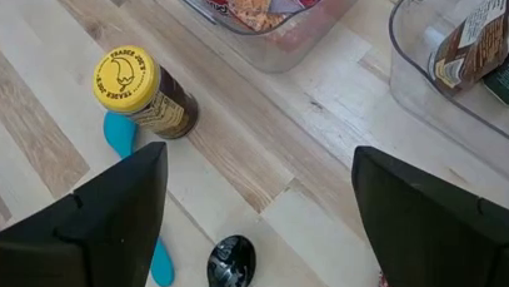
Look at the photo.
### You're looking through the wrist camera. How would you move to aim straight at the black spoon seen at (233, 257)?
0.2 inches to the left, 6.8 inches down

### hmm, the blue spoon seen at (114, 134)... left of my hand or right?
left

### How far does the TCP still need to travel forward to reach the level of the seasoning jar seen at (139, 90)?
6.7 inches

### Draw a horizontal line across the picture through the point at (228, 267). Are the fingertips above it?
yes

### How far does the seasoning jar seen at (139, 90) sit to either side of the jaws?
2.8 inches to the left

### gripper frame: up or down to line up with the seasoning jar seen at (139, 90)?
down

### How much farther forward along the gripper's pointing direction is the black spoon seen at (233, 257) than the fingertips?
6.0 inches

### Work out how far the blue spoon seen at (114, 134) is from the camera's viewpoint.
15.2 inches

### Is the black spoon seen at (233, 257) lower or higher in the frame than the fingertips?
lower

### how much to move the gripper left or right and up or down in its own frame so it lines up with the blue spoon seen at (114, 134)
4.5 inches to the left, 4.6 inches down

